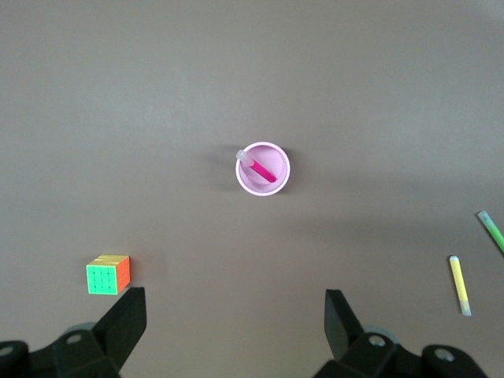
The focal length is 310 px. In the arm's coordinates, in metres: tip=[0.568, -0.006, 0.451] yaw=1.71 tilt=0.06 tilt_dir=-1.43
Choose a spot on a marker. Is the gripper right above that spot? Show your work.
Marker: at (264, 170)
Where the gripper would land: (262, 203)
Error right in the image: about 0.005 m
Error up in the image: about 0.067 m
Image right, in the arm's axes = (cos(yaw), sin(yaw)) = (cos(1.71), sin(1.71)) = (-0.139, 0.990)
Image up, in the arm's axes = (-sin(yaw), cos(yaw)) = (-0.990, -0.139)
Move = error right * image right + error up * image up = 0.005 * (-0.139, 0.990) + 0.067 * (-0.990, -0.139) = (-0.067, -0.004) m
New position = tip + move = (0.568, -0.006) + (-0.067, -0.004) = (0.501, -0.010) m
Length of the move = sqrt((-0.067)^2 + (-0.004)^2) = 0.067 m
Lined up (within 0.02 m)? 0.067 >= 0.02, so no
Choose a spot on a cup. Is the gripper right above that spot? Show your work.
Cup: at (245, 183)
Where the gripper would land: (262, 203)
Error right in the image: about -0.026 m
Error up in the image: about 0.045 m
Image right, in the arm's axes = (cos(yaw), sin(yaw)) = (cos(1.71), sin(1.71)) = (-0.139, 0.990)
Image up, in the arm's axes = (-sin(yaw), cos(yaw)) = (-0.990, -0.139)
Move = error right * image right + error up * image up = -0.026 * (-0.139, 0.990) + 0.045 * (-0.990, -0.139) = (-0.041, -0.032) m
New position = tip + move = (0.568, -0.006) + (-0.041, -0.032) = (0.527, -0.038) m
Length of the move = sqrt((-0.041)^2 + (-0.032)^2) = 0.052 m
Lined up (within 0.02 m)? 0.052 >= 0.02, so no
